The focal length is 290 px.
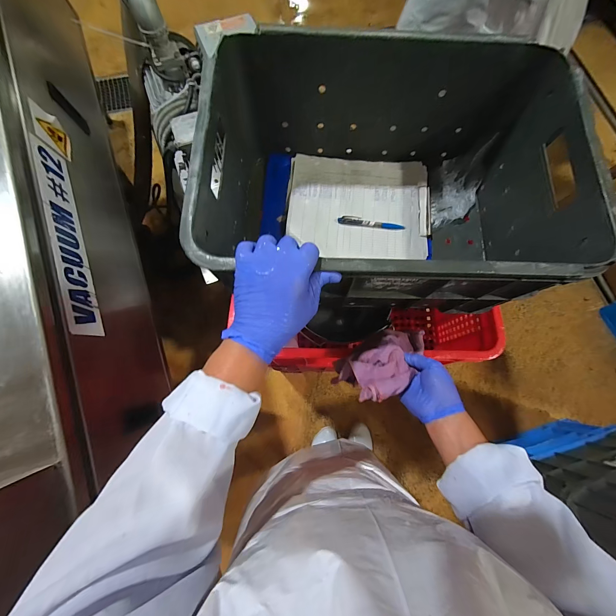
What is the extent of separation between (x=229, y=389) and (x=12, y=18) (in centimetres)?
81.8

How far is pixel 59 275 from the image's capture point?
444 millimetres

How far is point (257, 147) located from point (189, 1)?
2024 mm

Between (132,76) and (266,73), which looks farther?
(132,76)

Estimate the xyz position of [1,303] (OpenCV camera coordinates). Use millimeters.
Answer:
(-389, -7, 386)

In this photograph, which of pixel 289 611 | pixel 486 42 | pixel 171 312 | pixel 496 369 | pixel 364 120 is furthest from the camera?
pixel 171 312

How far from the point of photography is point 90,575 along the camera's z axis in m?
0.192

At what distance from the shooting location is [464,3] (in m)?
0.590

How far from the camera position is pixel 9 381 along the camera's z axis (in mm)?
375

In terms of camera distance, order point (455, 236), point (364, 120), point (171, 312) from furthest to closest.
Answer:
point (171, 312) > point (455, 236) > point (364, 120)

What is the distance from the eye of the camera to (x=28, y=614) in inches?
7.04

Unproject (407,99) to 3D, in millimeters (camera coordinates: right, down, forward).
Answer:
(170, -355, 469)

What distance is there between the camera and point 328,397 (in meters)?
1.194

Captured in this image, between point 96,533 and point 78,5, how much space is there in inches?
97.61

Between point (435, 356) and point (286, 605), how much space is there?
443mm

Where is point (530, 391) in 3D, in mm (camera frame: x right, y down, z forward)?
(924, 345, 1175)

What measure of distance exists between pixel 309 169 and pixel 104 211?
46.6 cm

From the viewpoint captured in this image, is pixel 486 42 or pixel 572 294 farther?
pixel 572 294

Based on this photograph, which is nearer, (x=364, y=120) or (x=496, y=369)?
(x=364, y=120)

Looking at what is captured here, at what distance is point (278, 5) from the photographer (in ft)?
5.871

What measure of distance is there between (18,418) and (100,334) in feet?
0.513

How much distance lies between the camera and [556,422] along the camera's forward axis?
1107 millimetres

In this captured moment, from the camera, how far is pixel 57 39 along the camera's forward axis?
675 mm
